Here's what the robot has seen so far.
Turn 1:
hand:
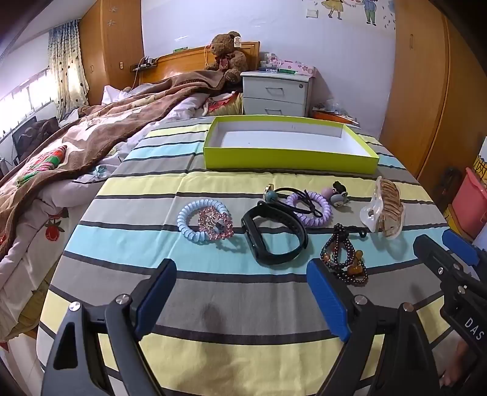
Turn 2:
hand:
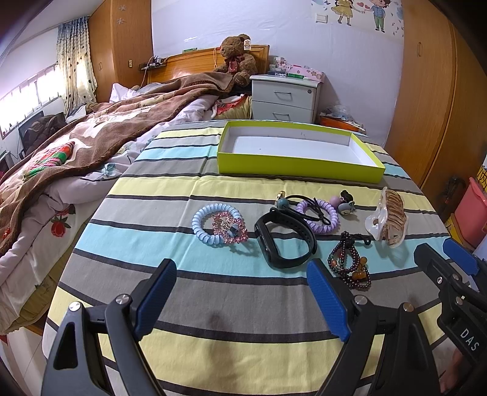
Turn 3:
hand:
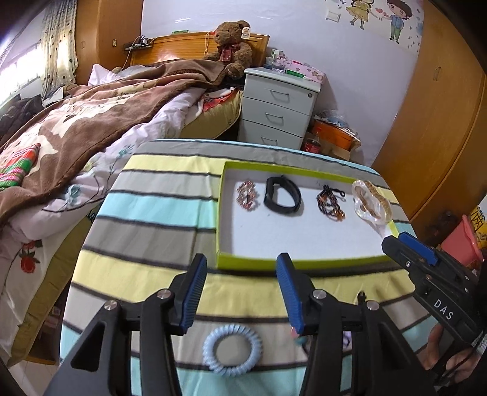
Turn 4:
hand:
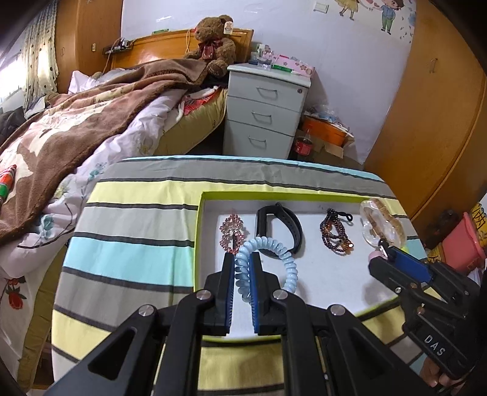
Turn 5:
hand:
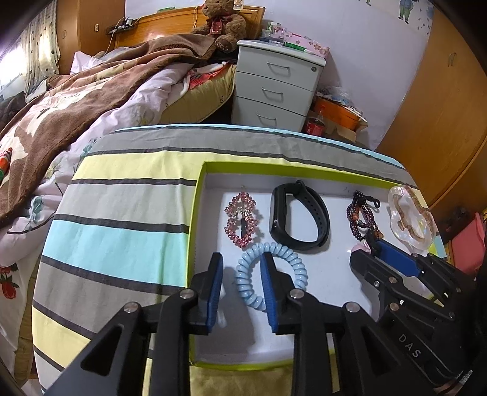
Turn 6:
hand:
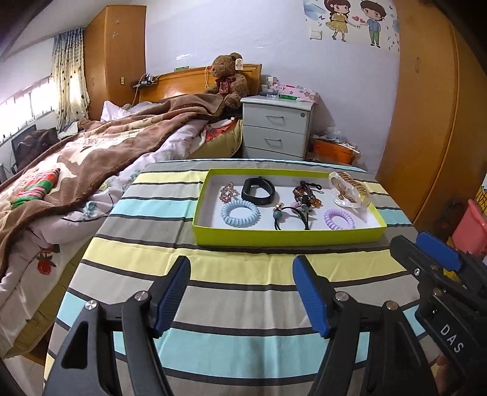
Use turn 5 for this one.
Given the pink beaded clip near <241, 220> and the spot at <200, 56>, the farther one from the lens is the spot at <200, 56>.
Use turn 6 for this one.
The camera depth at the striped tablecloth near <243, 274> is 20.3 centimeters.
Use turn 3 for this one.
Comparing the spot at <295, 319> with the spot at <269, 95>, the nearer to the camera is the spot at <295, 319>.
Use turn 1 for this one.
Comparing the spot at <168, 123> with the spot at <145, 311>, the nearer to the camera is the spot at <145, 311>.
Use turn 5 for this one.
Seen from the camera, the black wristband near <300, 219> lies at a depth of 16.7 centimeters.
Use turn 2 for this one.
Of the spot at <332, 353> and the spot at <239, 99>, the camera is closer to the spot at <332, 353>.
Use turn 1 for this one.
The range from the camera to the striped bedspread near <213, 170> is 25.4 centimeters.
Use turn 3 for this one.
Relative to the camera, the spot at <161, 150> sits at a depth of 32.1 centimeters.
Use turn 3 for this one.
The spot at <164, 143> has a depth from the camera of 34.0 centimeters.
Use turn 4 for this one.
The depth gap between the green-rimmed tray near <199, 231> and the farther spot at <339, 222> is 4.5 centimeters.
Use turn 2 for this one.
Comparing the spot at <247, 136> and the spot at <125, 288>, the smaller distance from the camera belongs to the spot at <125, 288>.
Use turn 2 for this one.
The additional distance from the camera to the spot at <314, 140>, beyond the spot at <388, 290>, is 22.9 centimeters.
